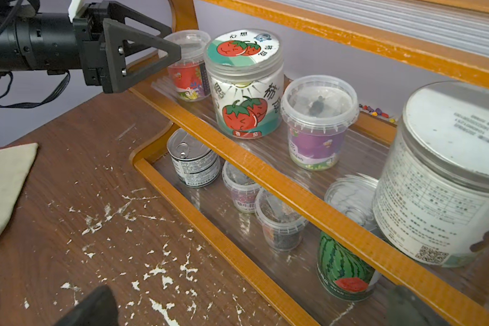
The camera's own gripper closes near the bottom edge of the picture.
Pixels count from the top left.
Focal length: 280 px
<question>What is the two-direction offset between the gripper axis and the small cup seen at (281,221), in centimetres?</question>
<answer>right: 3.7 cm, down: 13.9 cm</answer>
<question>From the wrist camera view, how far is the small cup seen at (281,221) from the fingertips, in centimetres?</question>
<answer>24.6 cm</answer>
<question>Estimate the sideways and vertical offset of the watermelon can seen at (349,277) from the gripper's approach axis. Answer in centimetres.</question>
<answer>right: 10.1 cm, down: 15.5 cm</answer>
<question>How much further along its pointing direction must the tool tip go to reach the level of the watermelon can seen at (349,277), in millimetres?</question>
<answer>139 mm</answer>
